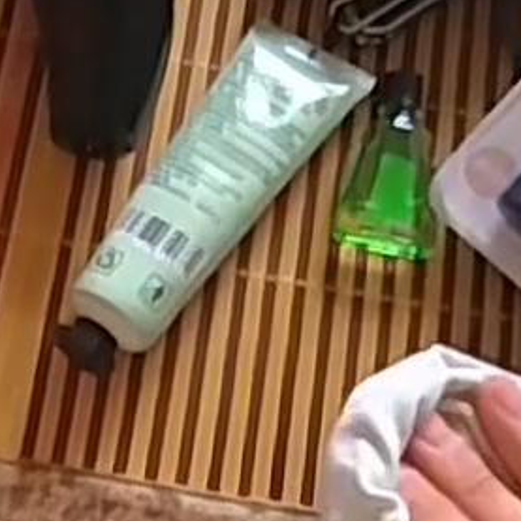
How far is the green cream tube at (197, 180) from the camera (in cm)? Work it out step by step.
Opposite edges: (322, 51), (64, 355)
Actual size ~ 10.4 cm
Apparent size = sqrt((322 - 64)**2 + (355 - 51)**2) = 399 px
Focal length ~ 1280 px
Distance = focal length * actual size / apparent size = 1280 * 10.4 / 399 = 33.4 cm
